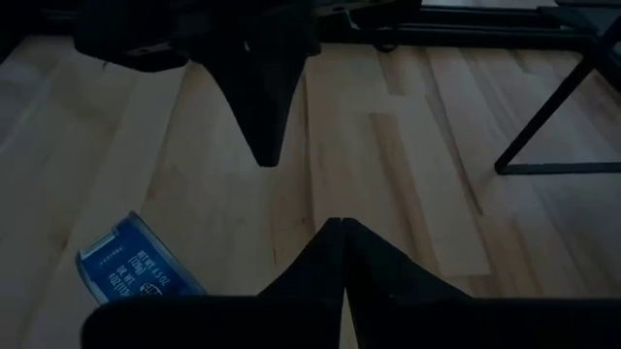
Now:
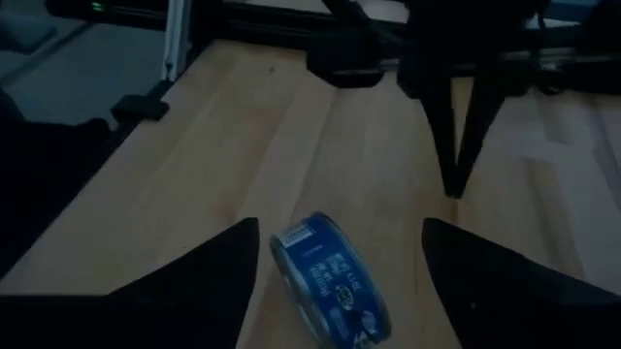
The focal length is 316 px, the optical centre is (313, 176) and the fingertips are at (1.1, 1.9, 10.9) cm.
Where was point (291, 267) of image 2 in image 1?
[87, 280]
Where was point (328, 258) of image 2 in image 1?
[130, 259]
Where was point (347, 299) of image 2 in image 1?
[155, 295]
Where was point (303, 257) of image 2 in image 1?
[101, 265]
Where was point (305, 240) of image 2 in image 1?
[105, 246]
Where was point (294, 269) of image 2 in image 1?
[89, 282]
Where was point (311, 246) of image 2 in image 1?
[111, 251]
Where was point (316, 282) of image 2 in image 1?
[117, 288]
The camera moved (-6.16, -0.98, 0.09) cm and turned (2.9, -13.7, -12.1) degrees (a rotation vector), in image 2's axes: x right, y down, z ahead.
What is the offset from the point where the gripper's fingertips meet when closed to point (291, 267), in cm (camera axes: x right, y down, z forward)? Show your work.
In image 1: (87, 280)
Lens distortion: small
With the camera's turn undone = (87, 280) rotated by (-2.9, 13.7, 12.1) degrees = (168, 246)
Parallax in x = 168 − 291 = -123 px
Pixels from centre = 168 − 313 = -145 px
Depth = (focal length × move right − pixels from centre × move ahead) ÷ parallax = (316 × (-6.16) − (-145) × 0.09) ÷ (-123) = (-1946.56 − (-13.05)) ÷ (-123) = -1933.51 ÷ (-123) = 15.7 cm
Right of the camera = (x − centre x) × depth ÷ focal length = (291 − 313) × 15.7 ÷ 316 = -1.1 cm
Down from the camera = (y − centre y) × depth ÷ focal length = (267 − 176) × 15.7 ÷ 316 = 4.5 cm
Offset = (right, down, depth) − fingertips = (-1.1, 4.5, 15.7) − (1.1, 1.9, 10.9) = (-2.2, 2.6, 4.8) cm
Between the fingers? no
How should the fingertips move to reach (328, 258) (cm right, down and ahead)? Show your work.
In image 1: (130, 259)
Lens distortion: small
With the camera's turn undone = (130, 259) rotated by (-2.9, 13.7, 12.1) degrees = (205, 237)
Parallax in x = 205 − 328 = -123 px
Pixels from centre = 205 − 313 = -108 px
Depth = (focal length × move right − pixels from centre × move ahead) ÷ parallax = (316 × (-6.16) − (-108) × 0.09) ÷ (-123) = (-1946.56 − (-9.72)) ÷ (-123) = -1936.84 ÷ (-123) = 15.7 cm
Right of the camera = (x − centre x) × depth ÷ focal length = (328 − 313) × 15.7 ÷ 316 = 0.7 cm
Down from the camera = (y − centre y) × depth ÷ focal length = (258 − 176) × 15.7 ÷ 316 = 4.1 cm
Offset = (right, down, depth) − fingertips = (0.7, 4.1, 15.7) − (1.1, 1.9, 10.9) = (-0.4, 2.2, 4.8) cm
Between the fingers? no
